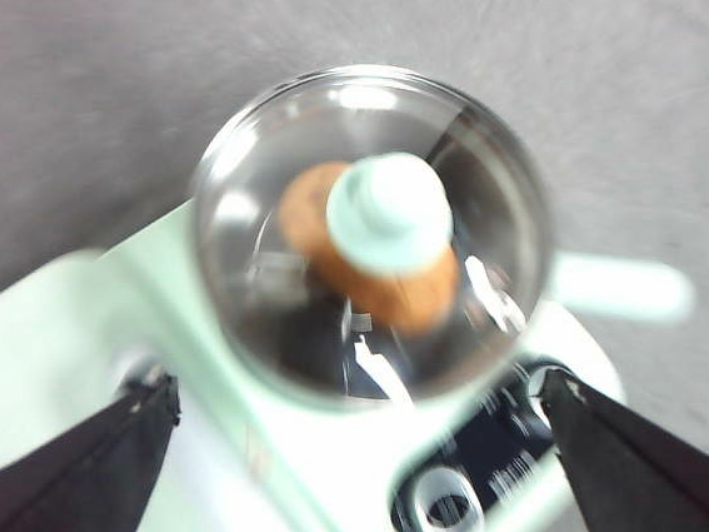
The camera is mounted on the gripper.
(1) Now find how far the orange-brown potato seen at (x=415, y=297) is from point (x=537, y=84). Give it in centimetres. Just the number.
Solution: 29.1
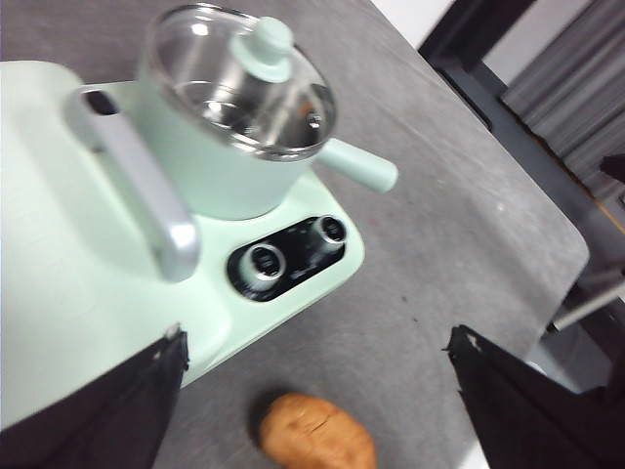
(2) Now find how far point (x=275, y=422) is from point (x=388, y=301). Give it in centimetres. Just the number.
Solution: 21.4
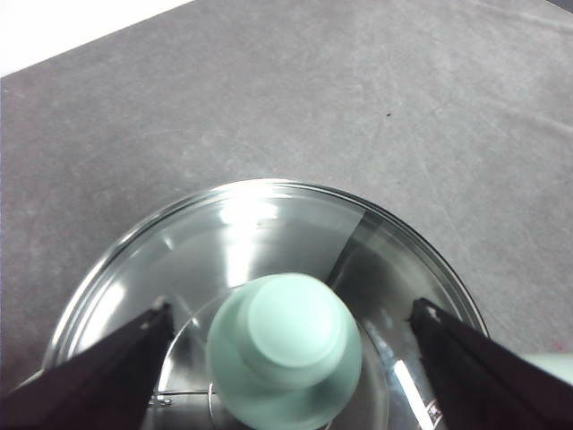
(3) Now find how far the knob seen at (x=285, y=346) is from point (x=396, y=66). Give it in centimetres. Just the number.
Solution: 43.7
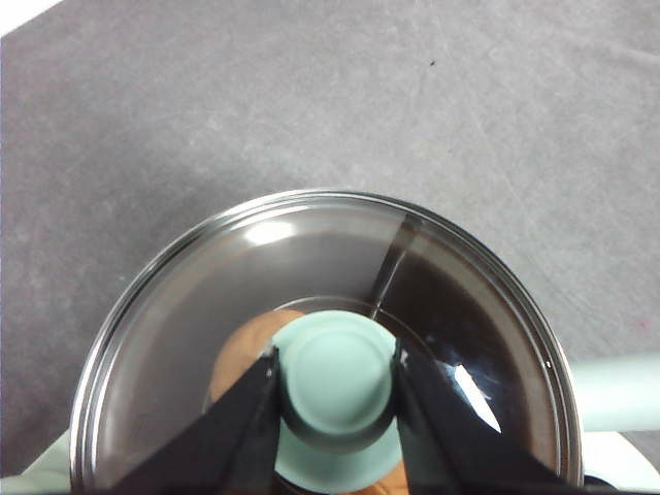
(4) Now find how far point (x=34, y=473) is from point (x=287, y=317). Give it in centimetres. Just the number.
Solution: 13.0
